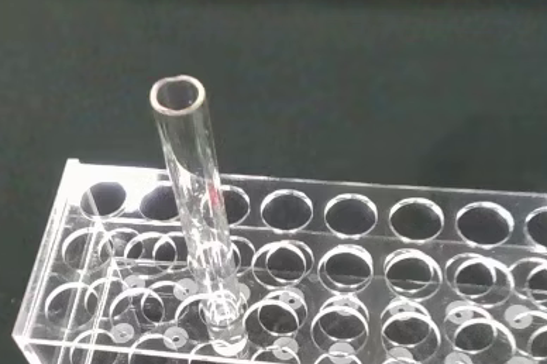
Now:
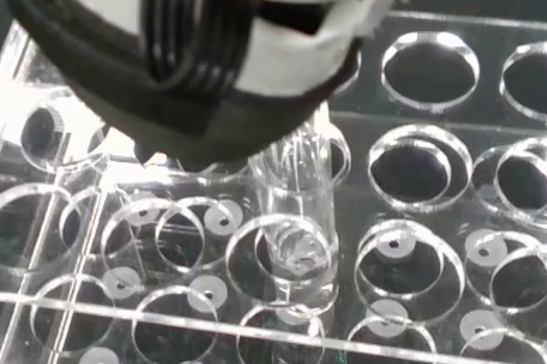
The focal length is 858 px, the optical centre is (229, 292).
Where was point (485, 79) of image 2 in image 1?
[318, 212]
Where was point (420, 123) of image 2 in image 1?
[284, 237]
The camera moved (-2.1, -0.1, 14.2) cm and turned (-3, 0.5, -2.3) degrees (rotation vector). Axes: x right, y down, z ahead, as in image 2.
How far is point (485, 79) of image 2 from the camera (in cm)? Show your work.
Same point in image 1: (318, 212)
Lens distortion: small
Corrected for the turn = (318, 212) rotated by (3, -0.5, 2.3) degrees = (315, 170)
Parallax in x = 315 - 485 = -170 px
Pixels from centre = 315 - 229 = 86 px
Depth = (focal length * move right - pixels from centre * move ahead) / parallax = (858 * (-2.1) - 86 * 14.2) / (-170) = (-1801.8 - 1221.2) / (-170) = -3023 / (-170) = 17.8 cm
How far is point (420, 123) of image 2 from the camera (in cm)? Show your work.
Same point in image 1: (284, 237)
Lens distortion: small
Corrected for the turn = (284, 237) rotated by (3, -0.5, 2.3) degrees = (280, 194)
Parallax in x = 280 - 420 = -140 px
Pixels from centre = 280 - 229 = 51 px
Depth = (focal length * move right - pixels from centre * move ahead) / parallax = (858 * (-2.1) - 51 * 14.2) / (-140) = (-1801.8 - 724.2) / (-140) = -2526 / (-140) = 18.0 cm
